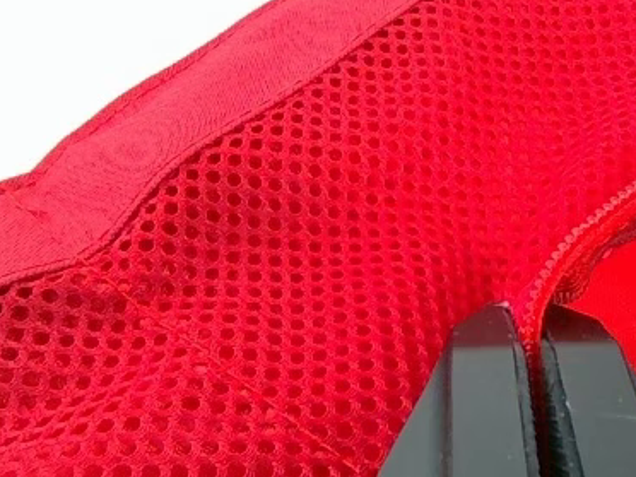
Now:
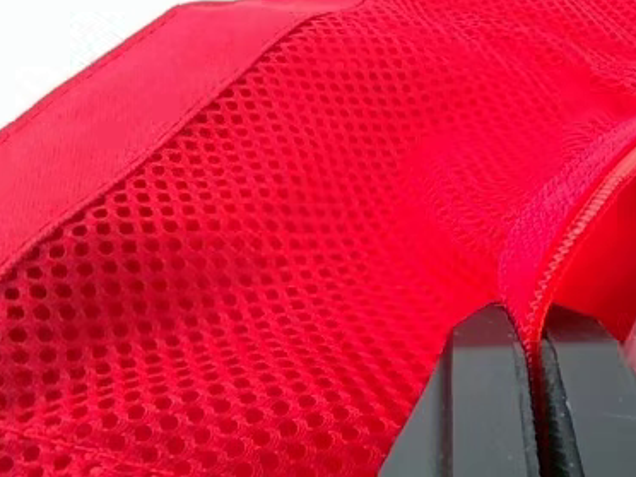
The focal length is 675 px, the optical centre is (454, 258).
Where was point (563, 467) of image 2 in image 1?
on the gripper
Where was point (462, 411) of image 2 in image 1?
on the gripper
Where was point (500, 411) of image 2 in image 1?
on the gripper
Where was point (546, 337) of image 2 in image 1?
on the gripper
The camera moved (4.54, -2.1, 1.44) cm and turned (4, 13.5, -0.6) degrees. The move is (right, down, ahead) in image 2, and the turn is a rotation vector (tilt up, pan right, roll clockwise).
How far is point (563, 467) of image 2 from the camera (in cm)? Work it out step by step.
Same point in image 1: it moves with the camera, so can't triangulate
Depth by eye ≈ 6.5 cm
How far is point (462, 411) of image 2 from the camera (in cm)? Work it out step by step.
Same point in image 1: it moves with the camera, so can't triangulate
Depth by eye ≈ 6.7 cm
